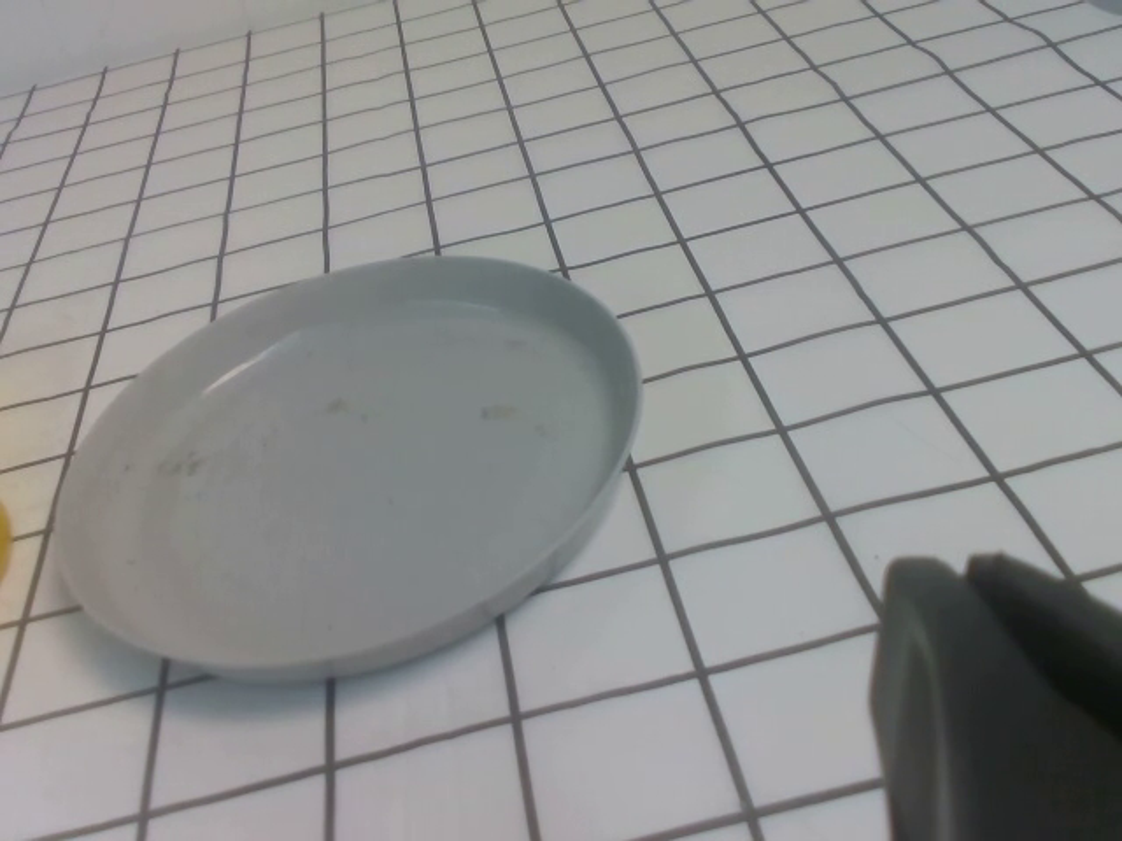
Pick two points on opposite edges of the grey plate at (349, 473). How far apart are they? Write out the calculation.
Physical size ≈ 18.7 cm
Edges: (60, 569), (638, 376)
Size in the image = √((638 - 60)² + (569 - 376)²) = 609 px
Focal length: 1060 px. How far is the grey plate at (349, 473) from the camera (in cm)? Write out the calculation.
Depth = focal length × physical size / size in the image = 1060 × 18.7 / 609 = 32.5 cm
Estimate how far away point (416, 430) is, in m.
0.363
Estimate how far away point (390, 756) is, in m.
0.273
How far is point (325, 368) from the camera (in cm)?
39.9
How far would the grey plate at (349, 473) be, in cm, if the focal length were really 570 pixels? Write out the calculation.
Depth = focal length × physical size / size in the image = 570 × 18.7 / 609 = 17.5 cm
